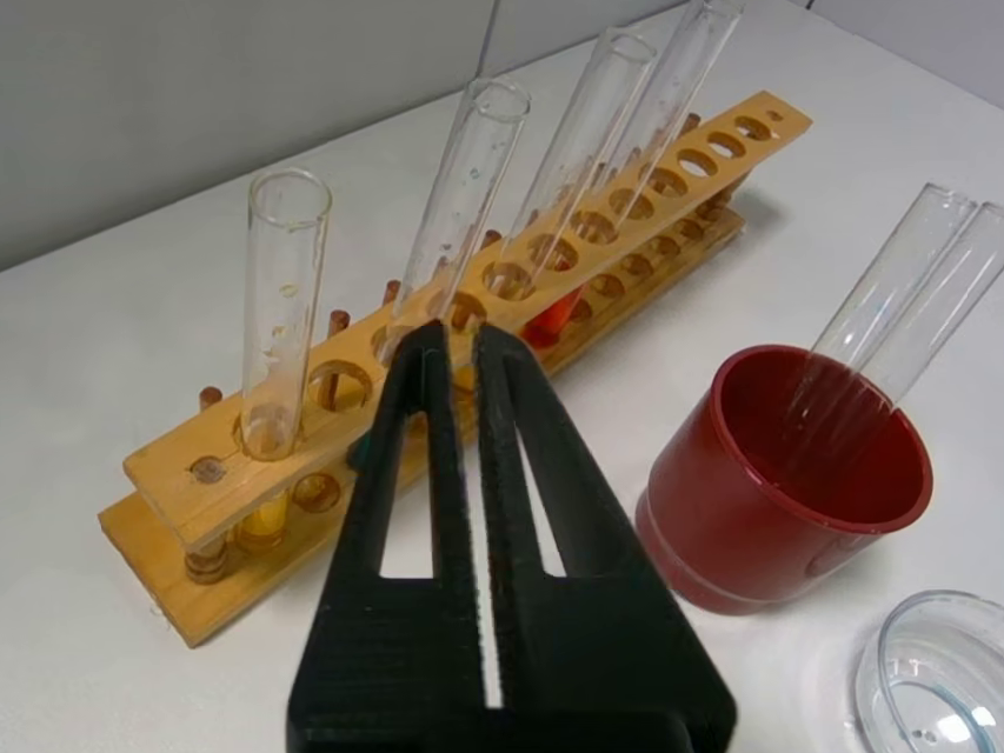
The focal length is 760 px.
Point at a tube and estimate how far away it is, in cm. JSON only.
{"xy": [493, 100], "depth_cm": 19.8}
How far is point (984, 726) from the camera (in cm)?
30.6
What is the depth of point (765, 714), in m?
0.297
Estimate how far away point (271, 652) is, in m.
0.285
